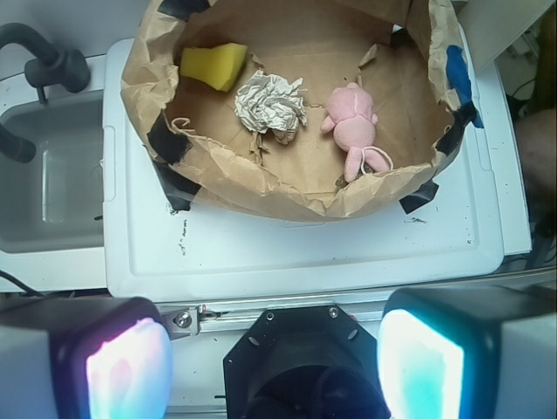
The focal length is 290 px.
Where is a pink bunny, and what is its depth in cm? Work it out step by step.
Location: (351, 118)
Edge pixels: (338, 88), (363, 166)
Apparent size = sqrt((363 - 338)^2 + (166 - 88)^2) = 82 px
Real size: about 7.8 cm
Depth = focal length * real size / apparent size = 290 * 7.8 / 82 = 27.6 cm
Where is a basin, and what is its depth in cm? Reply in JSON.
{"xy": [51, 195], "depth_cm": 38.9}
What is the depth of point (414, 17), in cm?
23.0
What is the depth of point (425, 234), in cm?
29.1
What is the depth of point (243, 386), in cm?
26.0
